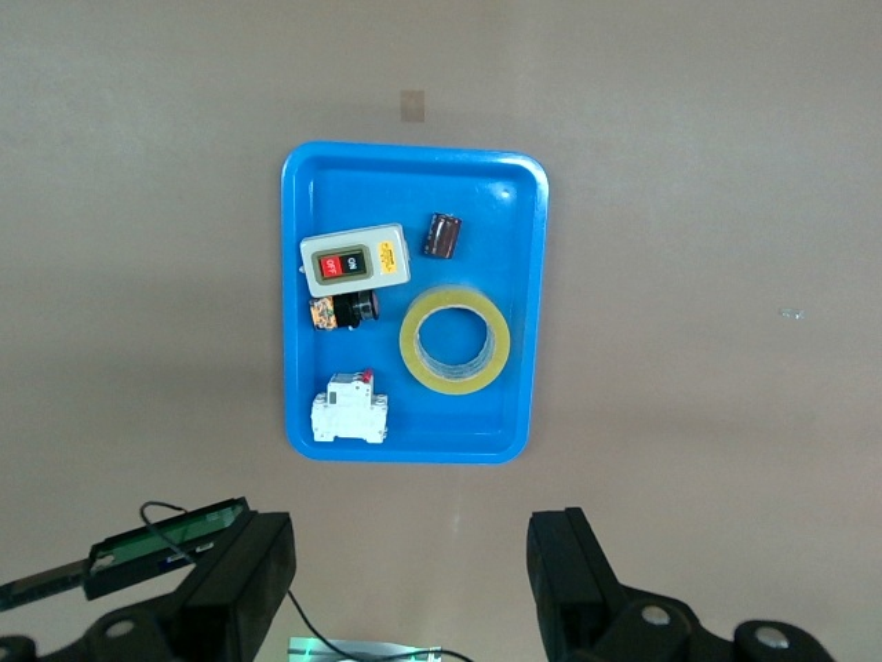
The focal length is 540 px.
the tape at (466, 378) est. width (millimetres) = 110
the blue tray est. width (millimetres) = 264
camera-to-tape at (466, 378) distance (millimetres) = 554
